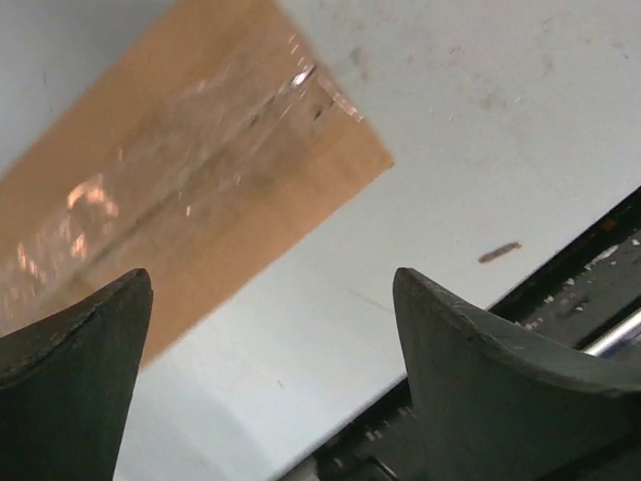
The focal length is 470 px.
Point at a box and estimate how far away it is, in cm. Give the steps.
Location: (213, 148)
Endpoints: (73, 104), (230, 295)
Size in pixels = √((230 − 73)² + (295 − 104)²) = 247 px
Physical size ≈ 9.6 cm
Depth = focal length × physical size ÷ size in pixels = 470 × 9.6 ÷ 247 = 18.3 cm
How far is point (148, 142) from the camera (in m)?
0.18
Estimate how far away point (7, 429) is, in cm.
7.0
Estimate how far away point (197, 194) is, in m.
0.18
